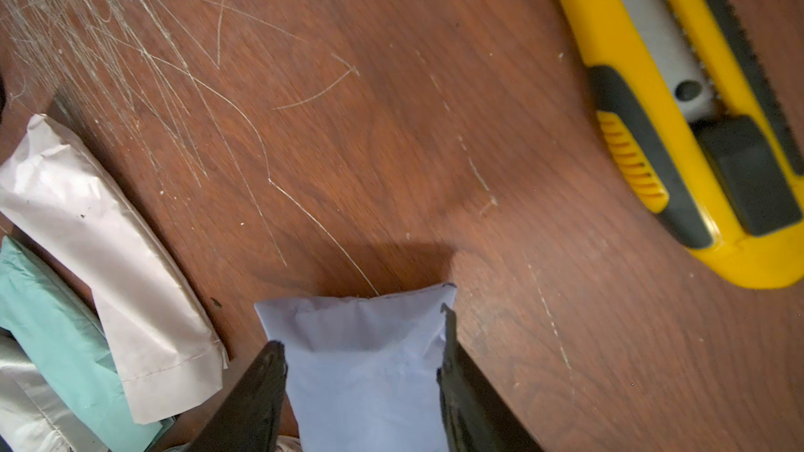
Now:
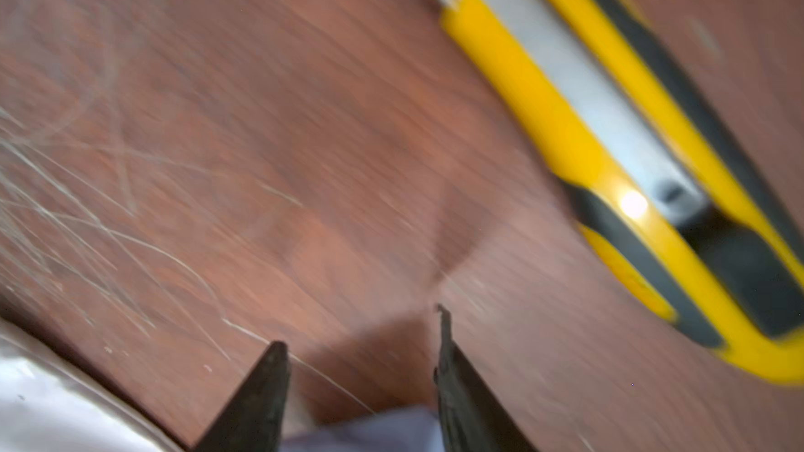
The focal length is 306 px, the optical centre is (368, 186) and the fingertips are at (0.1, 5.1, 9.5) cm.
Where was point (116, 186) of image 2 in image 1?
[210, 37]
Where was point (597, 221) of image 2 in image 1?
[616, 105]
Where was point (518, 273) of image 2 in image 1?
[533, 169]
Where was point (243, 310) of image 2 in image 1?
[287, 170]
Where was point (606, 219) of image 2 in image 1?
[624, 102]
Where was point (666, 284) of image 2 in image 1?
[664, 165]
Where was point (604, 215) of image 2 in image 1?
[623, 98]
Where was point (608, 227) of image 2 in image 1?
[623, 106]
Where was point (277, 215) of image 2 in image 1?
[339, 84]
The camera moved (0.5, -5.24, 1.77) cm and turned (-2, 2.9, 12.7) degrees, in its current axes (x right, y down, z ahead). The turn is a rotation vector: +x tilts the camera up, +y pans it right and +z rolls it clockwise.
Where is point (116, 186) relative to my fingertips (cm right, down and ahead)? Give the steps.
Match in image 1: (210, 37)
Lens distortion: small, but non-square pixels can throw off triangulation
Depth by eye: about 12.2 cm
Right of the camera = (x - centre x) * depth / focal length = (116 - 368) * 12.2 / 306 = -10.0 cm
Down from the camera = (y - centre y) * depth / focal length = (186 - 186) * 12.2 / 306 = 0.0 cm
From the fingertips = (right, down, depth) - fingertips = (-10.0, 0.0, 12.2) - (0.1, 5.1, 9.5) = (-10.1, -5.1, 2.7) cm
Would the fingertips close on that exact spot? no
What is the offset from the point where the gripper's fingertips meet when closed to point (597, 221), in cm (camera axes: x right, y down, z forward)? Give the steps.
Match in image 1: (616, 105)
Lens distortion: small
Corrected for the turn = (616, 105) rotated by (2, -2.9, -12.7) degrees = (570, 47)
Shift in y = 47 - 221 = -174 px
Pixels from centre = 47 - 186 = -139 px
Depth = (focal length * move down - pixels from centre * move ahead) / shift = (306 * (-5.24) - (-139) * 1.77) / (-174) = (-1603.44 - (-246.03)) / (-174) = -1357.41 / (-174) = 7.8 cm
Right of the camera = (x - centre x) * depth / focal length = (597 - 368) * 7.8 / 306 = 5.8 cm
Down from the camera = (y - centre y) * depth / focal length = (221 - 186) * 7.8 / 306 = 0.9 cm
From the fingertips = (right, down, depth) - fingertips = (5.8, 0.9, 7.8) - (0.1, 5.1, 9.5) = (5.7, -4.2, -1.7) cm
Would the fingertips close on that exact spot? no
